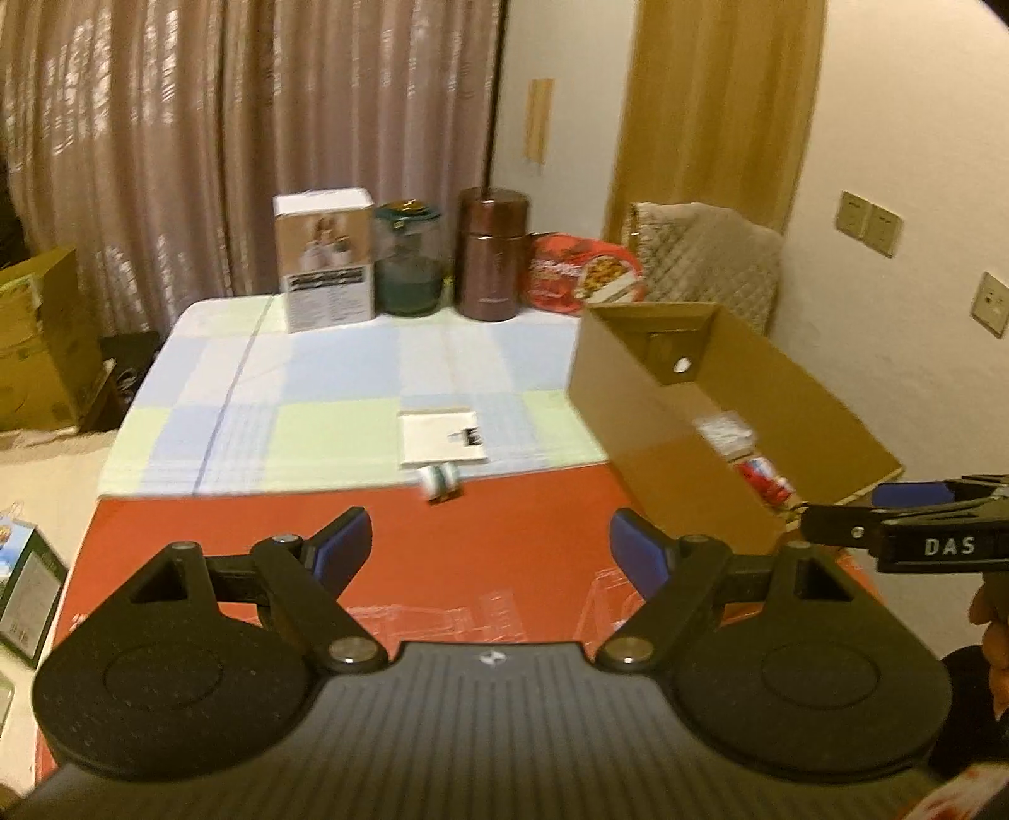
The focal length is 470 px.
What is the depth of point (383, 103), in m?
1.22
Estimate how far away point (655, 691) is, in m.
0.05
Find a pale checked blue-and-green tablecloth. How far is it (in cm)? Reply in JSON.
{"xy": [328, 378], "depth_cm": 56.6}
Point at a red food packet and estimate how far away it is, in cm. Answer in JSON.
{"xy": [583, 270], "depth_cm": 73.0}
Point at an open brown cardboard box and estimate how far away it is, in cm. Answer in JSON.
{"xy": [637, 404], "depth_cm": 42.3}
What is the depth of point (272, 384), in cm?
54.3
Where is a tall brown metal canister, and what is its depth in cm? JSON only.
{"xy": [494, 251], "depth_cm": 66.3}
